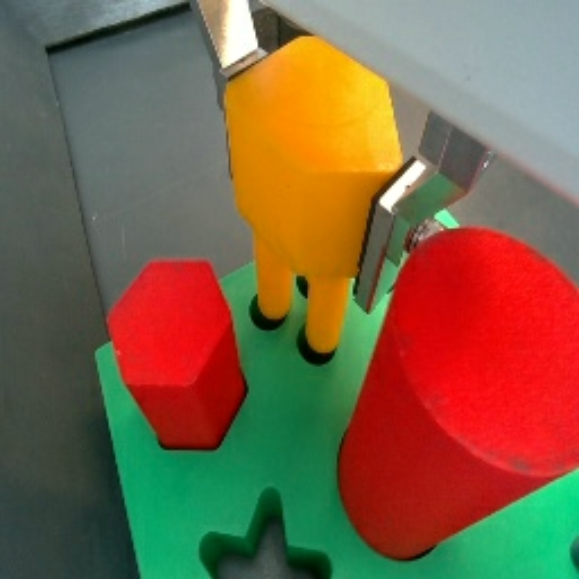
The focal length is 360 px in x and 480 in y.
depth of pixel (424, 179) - 0.103 m
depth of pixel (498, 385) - 0.077 m
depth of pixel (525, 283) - 0.089 m
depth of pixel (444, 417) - 0.075 m
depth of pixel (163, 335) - 0.140 m
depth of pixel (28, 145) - 0.297 m
